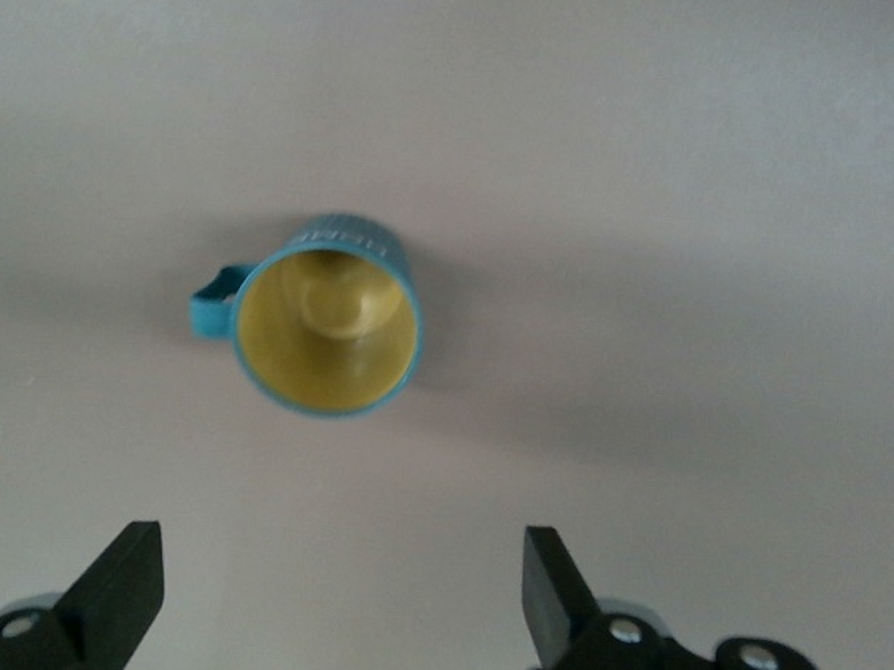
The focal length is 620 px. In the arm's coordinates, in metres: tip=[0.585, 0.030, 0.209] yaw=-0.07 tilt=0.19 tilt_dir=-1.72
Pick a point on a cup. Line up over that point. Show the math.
Cup: at (323, 323)
Going straight down, the gripper lands at: (371, 311)
Error right in the image ≈ -0.029 m
Error up in the image ≈ -0.007 m
Image right, in the arm's axes = (cos(yaw), sin(yaw)) = (cos(-0.07), sin(-0.07)) = (0.998, -0.070)
Image up, in the arm's axes = (-sin(yaw), cos(yaw)) = (0.070, 0.998)
Move = error right × image right + error up × image up = -0.029 × (0.998, -0.070) + (-0.007) × (0.070, 0.998) = (-0.029, -0.005) m
Target = tip + move = (0.585, 0.030) + (-0.029, -0.005) = (0.556, 0.025) m
Length of the move = √((-0.029)² + (-0.005)²) = 0.029 m
Lined up before the move (within 0.02 m)? 0.029 ≥ 0.02, so no
